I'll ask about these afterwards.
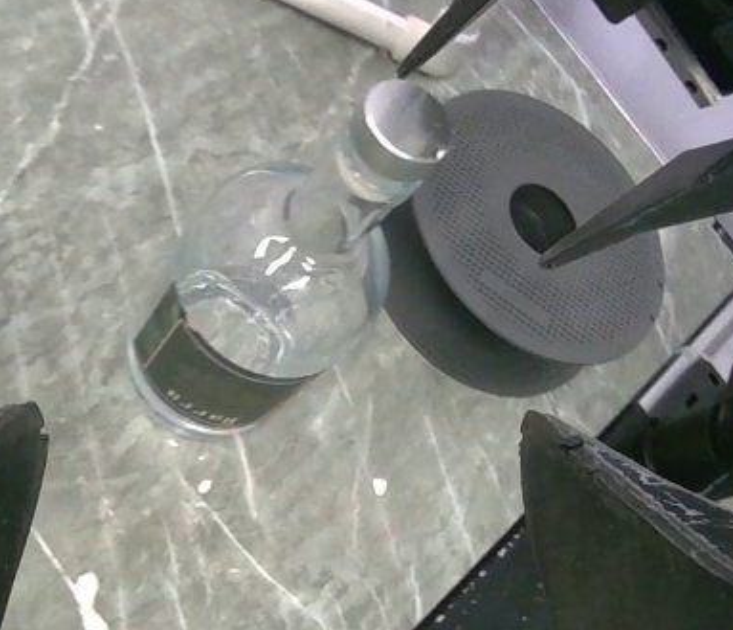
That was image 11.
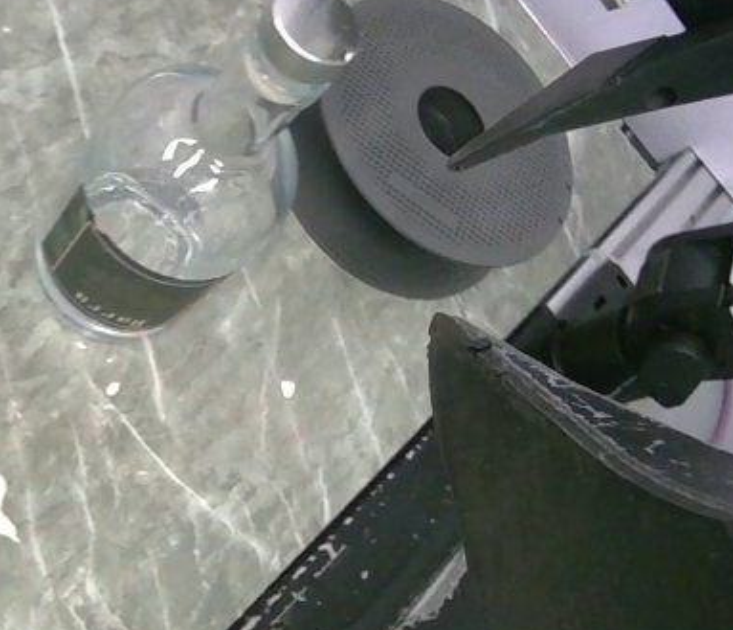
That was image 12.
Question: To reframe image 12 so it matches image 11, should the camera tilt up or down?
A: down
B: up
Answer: B: up

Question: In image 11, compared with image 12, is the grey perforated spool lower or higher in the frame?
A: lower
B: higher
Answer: A: lower

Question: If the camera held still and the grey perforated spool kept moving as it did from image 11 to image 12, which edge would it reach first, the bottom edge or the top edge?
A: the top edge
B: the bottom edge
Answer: A: the top edge

